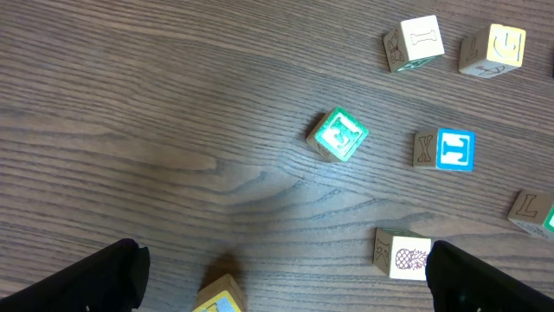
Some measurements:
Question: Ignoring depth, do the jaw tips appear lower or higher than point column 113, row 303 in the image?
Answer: Higher

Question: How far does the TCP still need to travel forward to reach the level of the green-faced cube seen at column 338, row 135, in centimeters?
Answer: 11.8 centimeters

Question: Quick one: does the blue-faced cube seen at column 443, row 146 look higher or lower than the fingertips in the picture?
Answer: Higher

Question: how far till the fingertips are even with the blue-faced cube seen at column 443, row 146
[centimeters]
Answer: 12.1 centimeters

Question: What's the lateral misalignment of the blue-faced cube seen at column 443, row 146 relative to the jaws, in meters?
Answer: Right: 0.124 meters

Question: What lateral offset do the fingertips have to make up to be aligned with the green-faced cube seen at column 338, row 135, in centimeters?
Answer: Right: 4.4 centimeters

